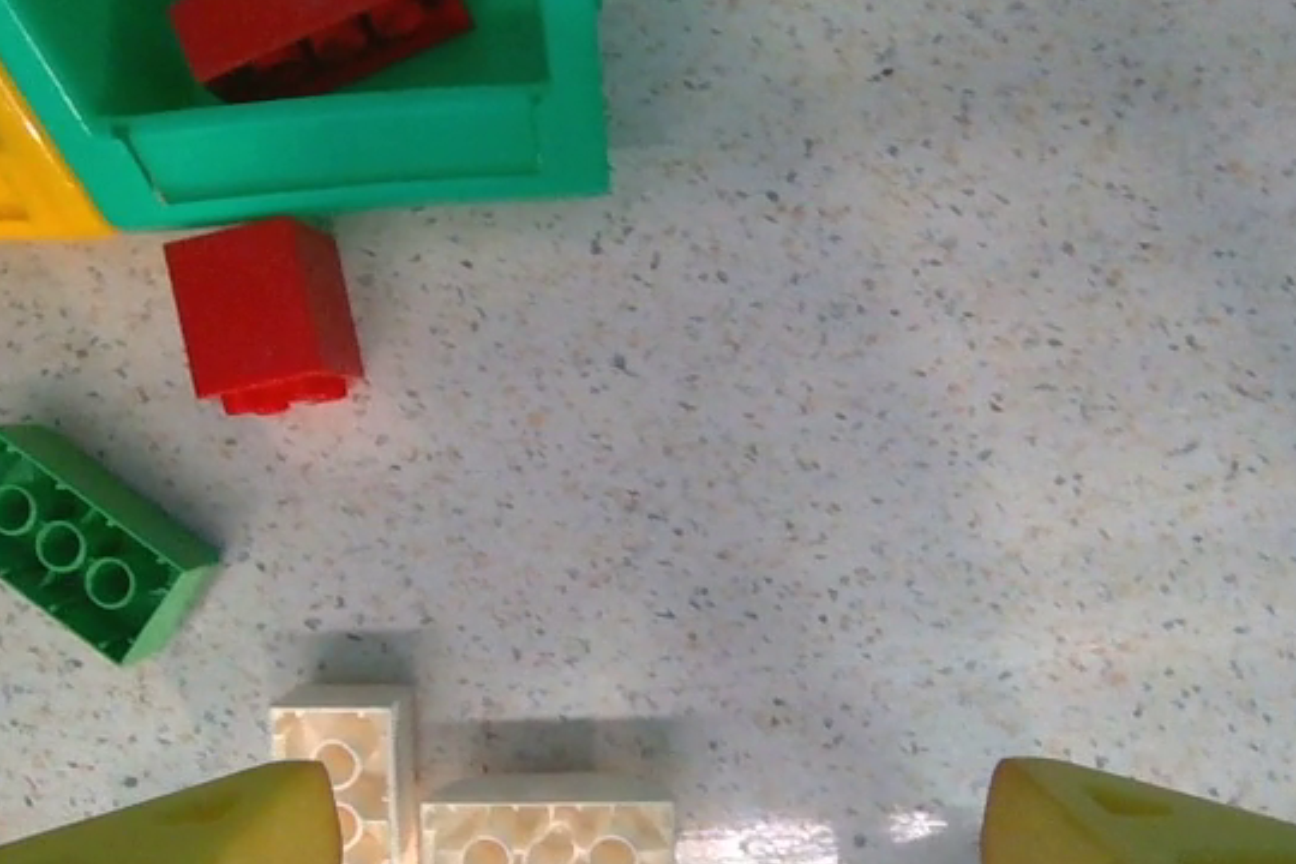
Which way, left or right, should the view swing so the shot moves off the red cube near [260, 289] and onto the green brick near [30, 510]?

left

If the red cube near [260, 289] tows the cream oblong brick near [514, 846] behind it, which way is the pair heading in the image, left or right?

left

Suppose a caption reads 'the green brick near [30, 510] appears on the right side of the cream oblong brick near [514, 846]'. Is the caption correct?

no

